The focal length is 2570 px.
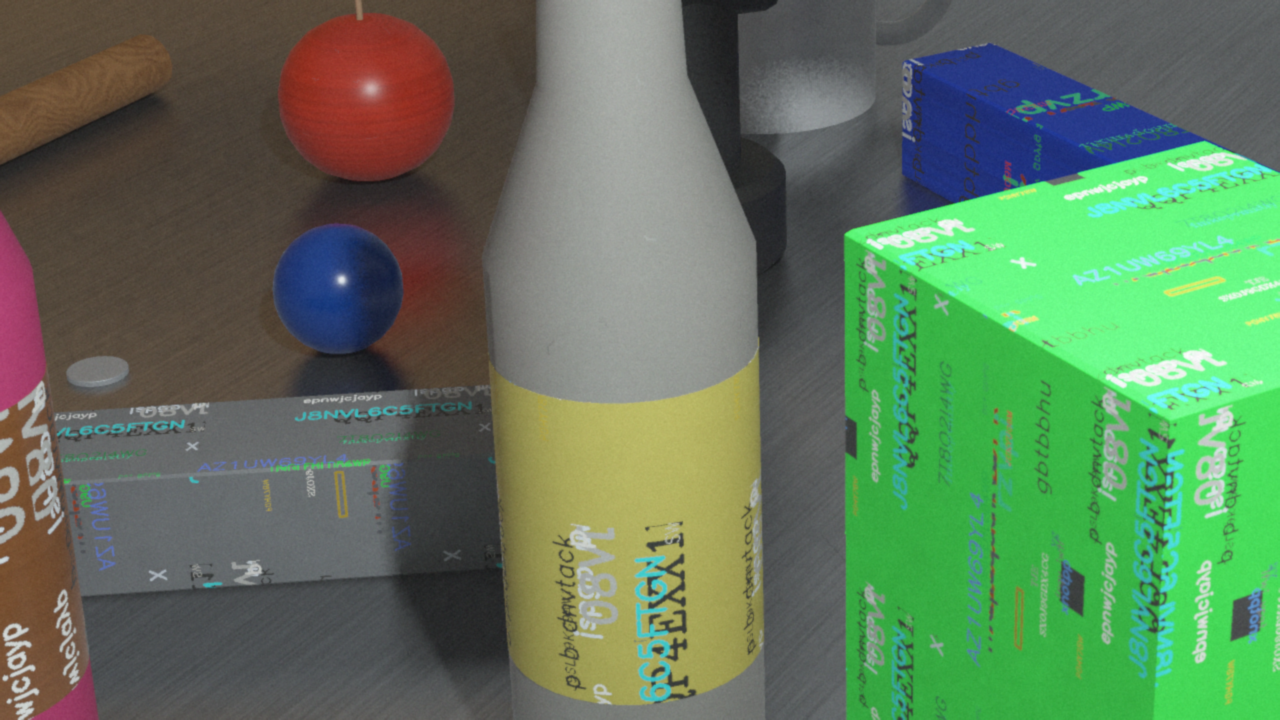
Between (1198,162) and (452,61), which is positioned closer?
(1198,162)

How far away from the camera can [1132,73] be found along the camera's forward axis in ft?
3.54

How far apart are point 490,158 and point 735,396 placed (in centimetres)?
47.3

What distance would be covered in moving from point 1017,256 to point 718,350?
18.2 cm

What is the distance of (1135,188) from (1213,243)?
0.079 feet

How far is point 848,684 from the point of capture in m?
0.41

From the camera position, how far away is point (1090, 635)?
13.79 inches

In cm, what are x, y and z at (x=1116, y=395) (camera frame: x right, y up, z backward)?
(6.2, -0.5, -33.2)

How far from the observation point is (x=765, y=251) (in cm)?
89.1

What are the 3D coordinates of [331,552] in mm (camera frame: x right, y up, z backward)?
(-85, -53, -709)

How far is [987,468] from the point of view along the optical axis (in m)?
0.36

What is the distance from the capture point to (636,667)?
0.57 meters

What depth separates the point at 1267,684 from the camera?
1.150 ft

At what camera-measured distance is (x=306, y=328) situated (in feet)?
2.73

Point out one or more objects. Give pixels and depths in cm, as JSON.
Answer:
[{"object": "ball", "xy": [338, 288], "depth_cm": 82.5}]

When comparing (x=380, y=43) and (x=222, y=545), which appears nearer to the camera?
(x=222, y=545)

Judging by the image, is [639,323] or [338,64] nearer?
[639,323]

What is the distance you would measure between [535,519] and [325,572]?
6.36 inches
